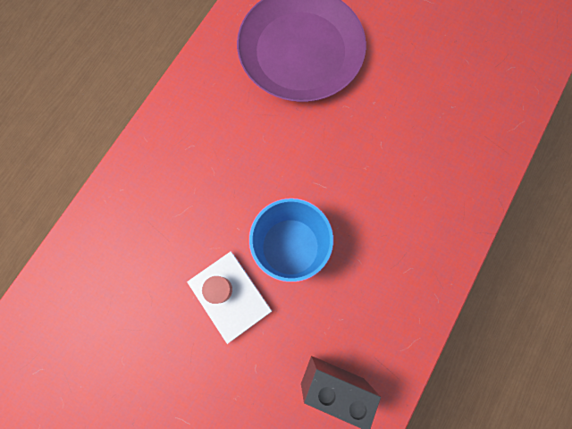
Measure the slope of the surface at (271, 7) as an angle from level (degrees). about 33°
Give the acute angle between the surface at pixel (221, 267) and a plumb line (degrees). about 90°
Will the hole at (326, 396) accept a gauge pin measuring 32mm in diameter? nope
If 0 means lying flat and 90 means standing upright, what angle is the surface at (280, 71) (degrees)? about 0°
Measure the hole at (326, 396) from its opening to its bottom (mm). about 9mm
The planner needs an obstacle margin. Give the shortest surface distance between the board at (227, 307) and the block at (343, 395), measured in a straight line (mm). about 71mm
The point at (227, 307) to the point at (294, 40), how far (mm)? about 381mm
